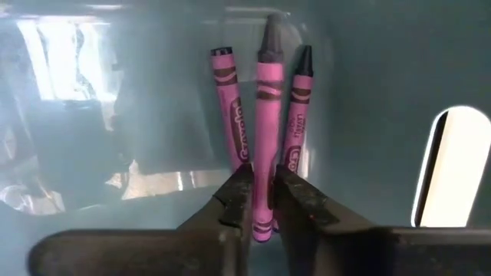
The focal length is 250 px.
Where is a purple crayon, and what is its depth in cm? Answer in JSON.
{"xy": [264, 115], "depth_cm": 8.7}
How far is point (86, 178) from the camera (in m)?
0.098
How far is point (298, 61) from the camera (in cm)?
10.6
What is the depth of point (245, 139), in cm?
10.1
